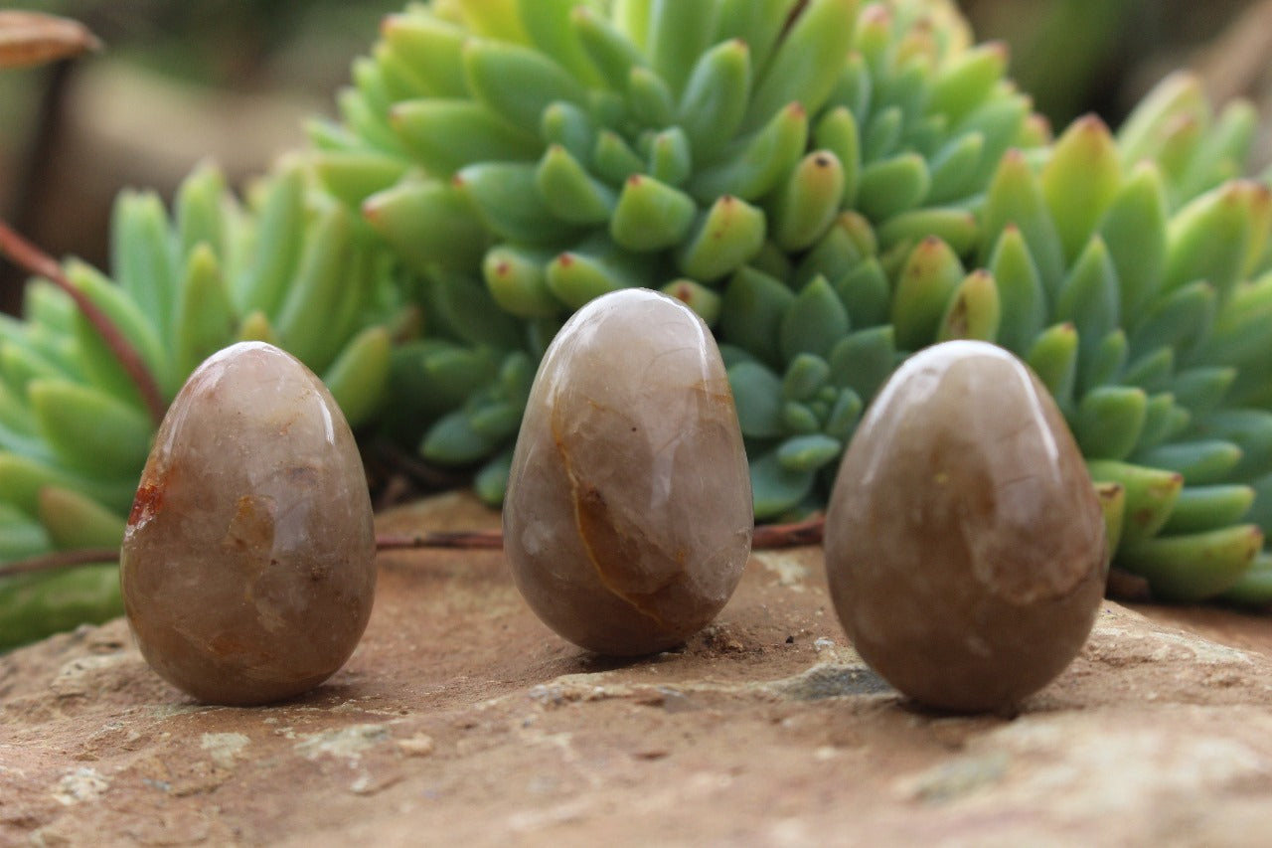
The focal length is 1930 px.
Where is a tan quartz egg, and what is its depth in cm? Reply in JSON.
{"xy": [966, 533], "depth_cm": 23.4}
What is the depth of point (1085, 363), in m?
0.337
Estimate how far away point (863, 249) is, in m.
0.344
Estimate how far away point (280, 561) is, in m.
0.263
